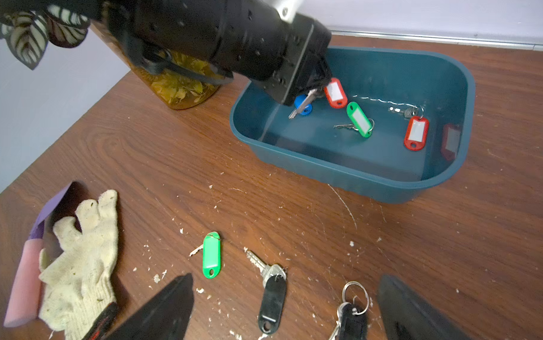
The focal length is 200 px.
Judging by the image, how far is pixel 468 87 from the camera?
0.192 metres

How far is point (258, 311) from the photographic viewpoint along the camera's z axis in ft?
0.682

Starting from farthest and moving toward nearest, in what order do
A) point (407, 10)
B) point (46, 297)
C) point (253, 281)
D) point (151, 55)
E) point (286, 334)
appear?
point (407, 10) > point (46, 297) > point (253, 281) > point (286, 334) > point (151, 55)

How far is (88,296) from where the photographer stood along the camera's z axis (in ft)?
0.863

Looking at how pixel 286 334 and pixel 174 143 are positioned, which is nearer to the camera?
pixel 286 334

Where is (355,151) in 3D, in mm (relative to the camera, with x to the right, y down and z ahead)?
(112, -23, 266)

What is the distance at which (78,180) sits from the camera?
40.9 centimetres

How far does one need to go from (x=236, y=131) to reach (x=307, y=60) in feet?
0.375

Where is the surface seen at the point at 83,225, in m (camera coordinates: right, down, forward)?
(-0.309, 0.085, 0.335)

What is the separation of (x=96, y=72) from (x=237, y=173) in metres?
0.540

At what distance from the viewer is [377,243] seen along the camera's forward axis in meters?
0.208

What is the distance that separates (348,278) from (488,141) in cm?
22.1

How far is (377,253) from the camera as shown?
8.01 inches

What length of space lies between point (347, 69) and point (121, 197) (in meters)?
0.408

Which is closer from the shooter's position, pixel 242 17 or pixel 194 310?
pixel 242 17

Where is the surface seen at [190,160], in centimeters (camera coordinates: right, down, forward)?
(-13.9, -1.5, 34.9)

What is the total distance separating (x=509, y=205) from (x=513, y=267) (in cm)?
5.7

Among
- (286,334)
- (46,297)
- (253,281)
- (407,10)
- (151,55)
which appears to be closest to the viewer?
(151,55)

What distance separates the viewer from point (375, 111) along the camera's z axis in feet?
0.933

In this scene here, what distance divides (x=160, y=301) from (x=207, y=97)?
0.402m

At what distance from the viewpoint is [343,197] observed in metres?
0.242

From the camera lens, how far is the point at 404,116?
0.877ft

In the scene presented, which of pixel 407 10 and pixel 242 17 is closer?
pixel 242 17
